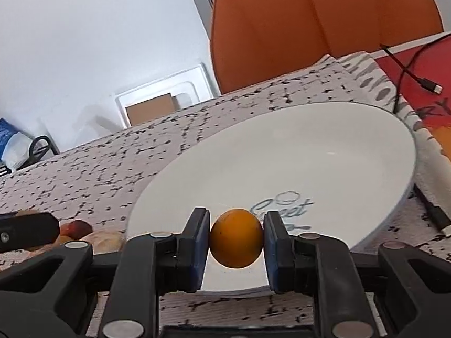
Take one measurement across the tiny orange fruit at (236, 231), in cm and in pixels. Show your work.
Actual size ≈ 1.9 cm
Endpoints: (236, 208), (236, 268)
Size in the image = 268 - 208 = 60 px
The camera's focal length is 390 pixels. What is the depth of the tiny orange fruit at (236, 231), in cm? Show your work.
Distance = focal length × actual size / size in the image = 390 × 1.9 / 60 = 12.3 cm
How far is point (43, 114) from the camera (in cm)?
191.1
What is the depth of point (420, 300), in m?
0.062
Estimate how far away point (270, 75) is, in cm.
75.1
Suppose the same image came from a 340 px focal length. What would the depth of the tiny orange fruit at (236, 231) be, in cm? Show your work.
Distance = focal length × actual size / size in the image = 340 × 1.9 / 60 = 10.8 cm
